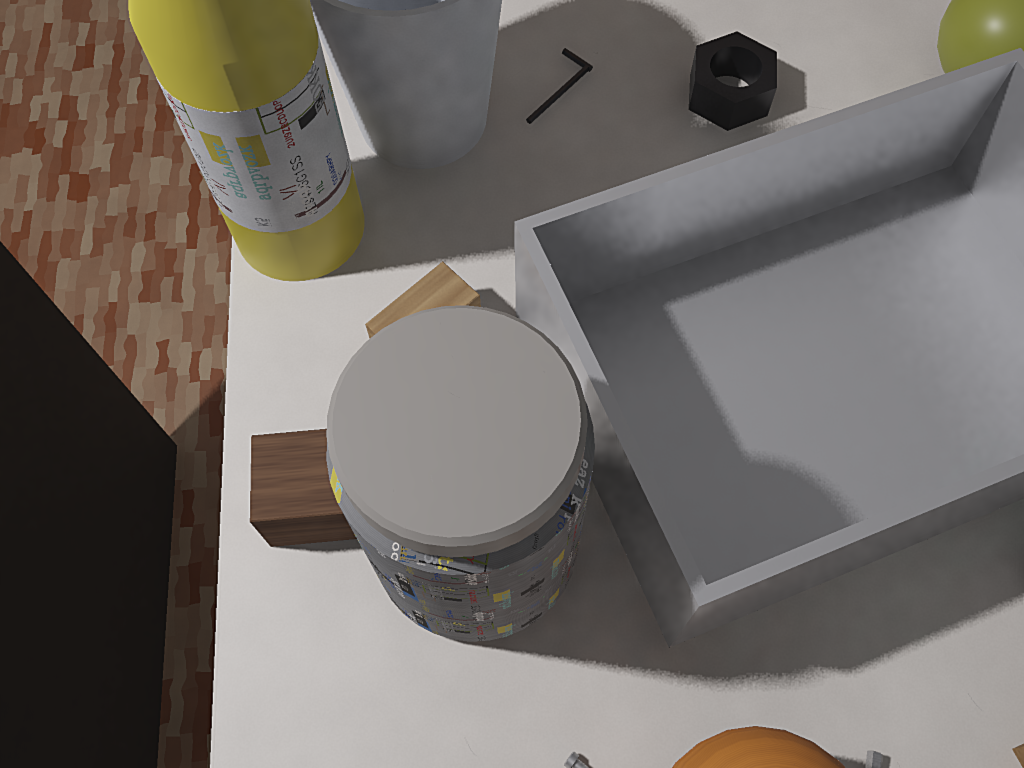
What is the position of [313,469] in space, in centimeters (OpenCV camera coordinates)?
(-7.5, 3.2, 37.8)

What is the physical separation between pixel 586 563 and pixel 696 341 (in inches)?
4.31

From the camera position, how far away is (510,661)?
1.253ft

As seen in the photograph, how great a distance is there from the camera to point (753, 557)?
395 millimetres

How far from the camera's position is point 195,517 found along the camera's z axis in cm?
105.7

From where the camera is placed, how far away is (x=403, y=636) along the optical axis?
38.6 cm

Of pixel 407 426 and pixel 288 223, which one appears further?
pixel 288 223

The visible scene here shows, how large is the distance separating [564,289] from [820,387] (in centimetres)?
11.6

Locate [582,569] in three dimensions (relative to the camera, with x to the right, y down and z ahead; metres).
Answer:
(0.028, 0.073, 0.396)

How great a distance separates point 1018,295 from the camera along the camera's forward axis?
0.443 meters

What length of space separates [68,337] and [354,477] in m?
0.642

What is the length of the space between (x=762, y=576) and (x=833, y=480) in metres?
0.102

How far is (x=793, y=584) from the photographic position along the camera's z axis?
1.185 feet

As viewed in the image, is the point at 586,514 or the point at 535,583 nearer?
the point at 535,583

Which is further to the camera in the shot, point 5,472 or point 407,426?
point 5,472

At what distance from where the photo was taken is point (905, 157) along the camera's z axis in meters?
0.446

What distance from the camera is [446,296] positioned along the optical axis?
0.418 m
